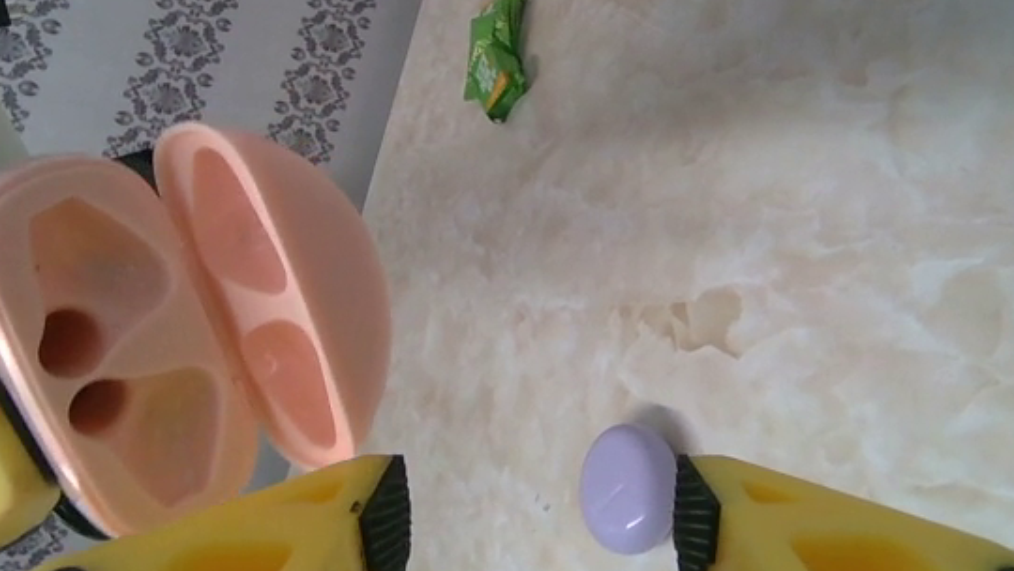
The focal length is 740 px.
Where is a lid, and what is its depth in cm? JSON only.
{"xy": [286, 299], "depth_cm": 8.8}
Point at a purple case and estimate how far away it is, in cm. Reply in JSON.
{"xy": [628, 487], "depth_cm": 28.1}
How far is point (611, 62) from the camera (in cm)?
42.0
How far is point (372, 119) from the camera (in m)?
0.82
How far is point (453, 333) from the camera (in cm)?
49.3
